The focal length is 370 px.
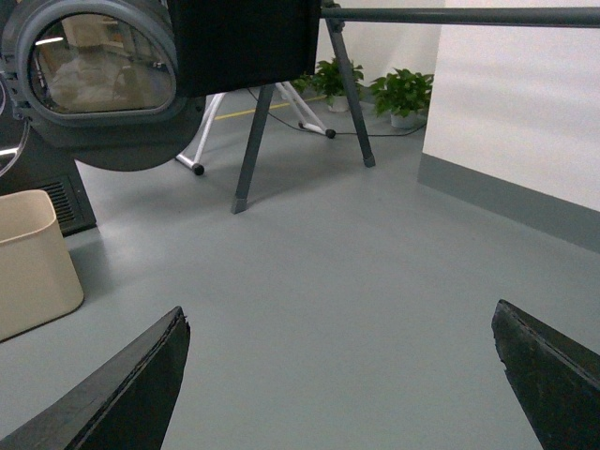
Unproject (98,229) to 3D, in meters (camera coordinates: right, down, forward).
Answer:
(-0.651, -0.001, 1.199)

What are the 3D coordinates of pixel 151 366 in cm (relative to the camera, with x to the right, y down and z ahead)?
(-3.2, 2.9, 7.9)

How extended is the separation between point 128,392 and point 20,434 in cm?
1.7

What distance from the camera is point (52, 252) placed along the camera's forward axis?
84.5 cm

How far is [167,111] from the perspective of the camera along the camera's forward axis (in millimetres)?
1036

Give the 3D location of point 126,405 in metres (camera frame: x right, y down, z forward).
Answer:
(-0.033, 0.033, 0.070)

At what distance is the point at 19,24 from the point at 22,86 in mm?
137

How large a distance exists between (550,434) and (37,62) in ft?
3.925

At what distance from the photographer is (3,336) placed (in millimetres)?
823

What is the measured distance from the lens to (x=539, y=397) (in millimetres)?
82

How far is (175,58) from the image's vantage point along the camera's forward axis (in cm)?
96.1

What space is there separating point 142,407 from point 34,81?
1147 mm

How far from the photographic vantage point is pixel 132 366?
7.7 centimetres

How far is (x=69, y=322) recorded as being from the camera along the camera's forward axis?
87.1 cm

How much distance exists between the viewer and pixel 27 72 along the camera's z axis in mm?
912

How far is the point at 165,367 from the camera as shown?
78 millimetres

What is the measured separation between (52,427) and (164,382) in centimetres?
2.0
